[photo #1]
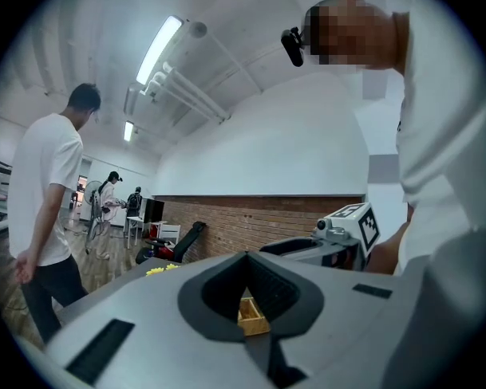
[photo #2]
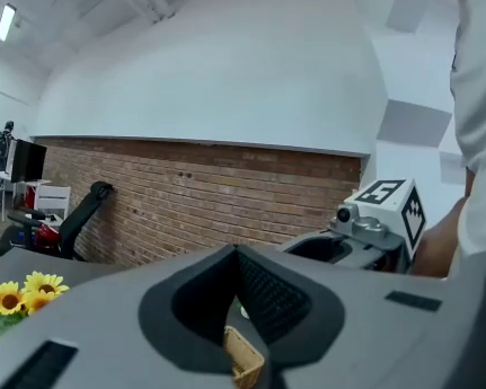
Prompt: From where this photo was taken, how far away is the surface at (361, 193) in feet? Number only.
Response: 0.7

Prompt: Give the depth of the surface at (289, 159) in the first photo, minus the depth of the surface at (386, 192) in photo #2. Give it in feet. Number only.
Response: 3.0

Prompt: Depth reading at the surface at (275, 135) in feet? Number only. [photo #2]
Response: 2.8

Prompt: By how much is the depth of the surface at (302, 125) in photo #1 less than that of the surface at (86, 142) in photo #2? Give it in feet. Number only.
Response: 1.3

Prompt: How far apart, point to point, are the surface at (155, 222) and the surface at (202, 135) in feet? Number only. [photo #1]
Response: 7.1

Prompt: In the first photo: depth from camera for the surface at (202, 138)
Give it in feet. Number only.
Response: 7.5

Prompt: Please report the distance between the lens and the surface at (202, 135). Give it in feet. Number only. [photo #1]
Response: 7.6

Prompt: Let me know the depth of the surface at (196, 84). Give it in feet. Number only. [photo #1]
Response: 5.0

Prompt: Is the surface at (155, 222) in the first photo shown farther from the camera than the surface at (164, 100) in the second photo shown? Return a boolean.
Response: True

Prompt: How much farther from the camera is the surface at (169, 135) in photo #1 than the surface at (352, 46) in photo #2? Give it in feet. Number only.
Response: 7.4

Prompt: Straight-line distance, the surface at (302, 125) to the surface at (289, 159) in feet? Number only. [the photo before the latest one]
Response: 1.4

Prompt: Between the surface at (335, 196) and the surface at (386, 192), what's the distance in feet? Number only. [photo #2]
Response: 2.8

